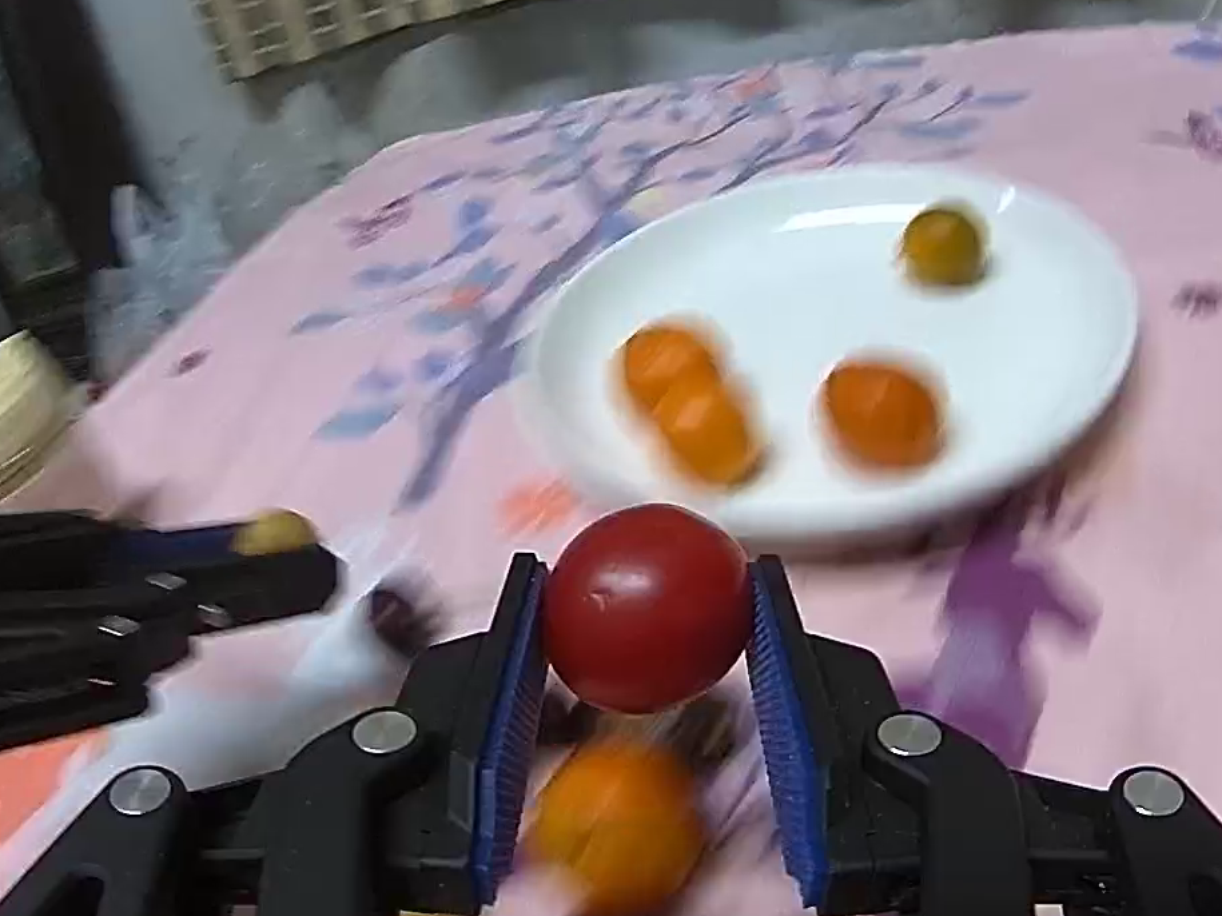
Q1. Turn the image upside down: which of the orange @ column 883, row 410 or the yellow fruit @ column 943, row 242 would now appear higher?
A1. the orange

Q2. Which side of the orange @ column 883, row 410, left or right, should a spoon go if it must sit between the orange @ column 883, row 410 and the red tomato @ column 645, row 597 in the picture?
A2. left

Q3. If the red tomato @ column 645, row 597 were put where the yellow fruit @ column 943, row 242 is and the yellow fruit @ column 943, row 242 where the red tomato @ column 645, row 597 is, would the yellow fruit @ column 943, row 242 be moving away from the camera?
A3. no

Q4. If you cropped inward from the right edge of this photo, which would be cut off first, the red tomato @ column 645, row 597 or the orange @ column 883, row 410?
A4. the orange

Q5. With x growing to the right, is centre_x minus the yellow fruit @ column 943, row 242's x less than zero?
A5. yes

Q6. If the left half of the photo were blacked out, could you still see the yellow fruit @ column 943, row 242?
A6. yes

